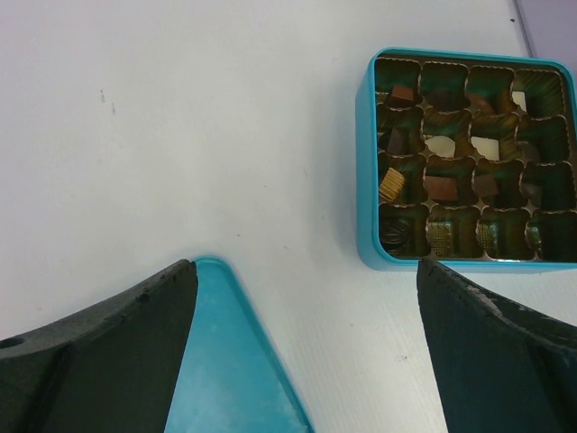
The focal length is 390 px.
Along the viewing direction, how far away is the lilac plastic tray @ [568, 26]? It's roughly 416 mm from the lens.
State whether the lilac plastic tray appears left or right of the gripper. Hmm, right.
